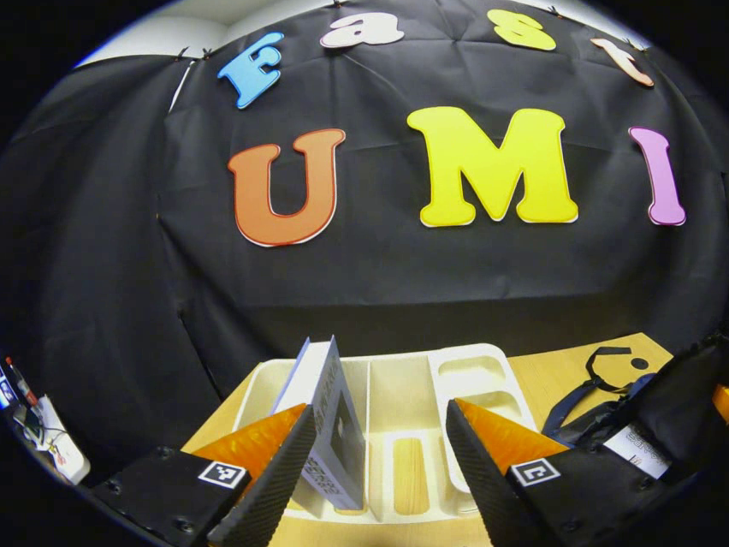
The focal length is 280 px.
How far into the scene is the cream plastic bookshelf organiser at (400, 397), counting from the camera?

The cream plastic bookshelf organiser at (400, 397) sits about 0.352 metres away.

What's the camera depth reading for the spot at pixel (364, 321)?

Depth: 0.582 metres.

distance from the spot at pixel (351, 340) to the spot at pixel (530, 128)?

The distance is about 0.670 metres.

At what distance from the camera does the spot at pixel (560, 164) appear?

Roughly 0.410 metres from the viewpoint.

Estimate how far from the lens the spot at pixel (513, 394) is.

About 0.238 metres.

